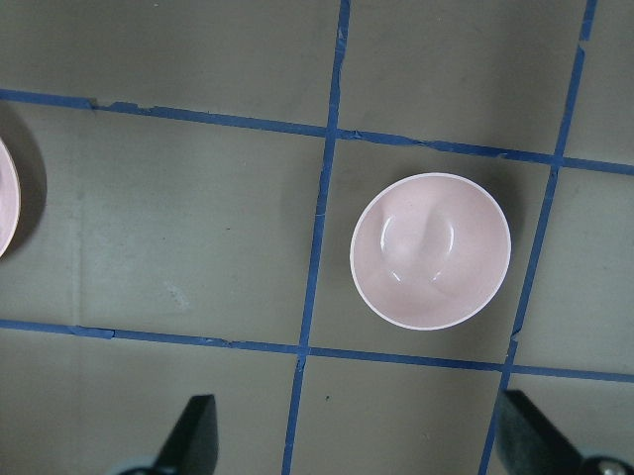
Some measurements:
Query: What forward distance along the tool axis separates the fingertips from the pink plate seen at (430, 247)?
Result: 32.9 cm
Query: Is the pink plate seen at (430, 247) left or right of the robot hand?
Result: Right
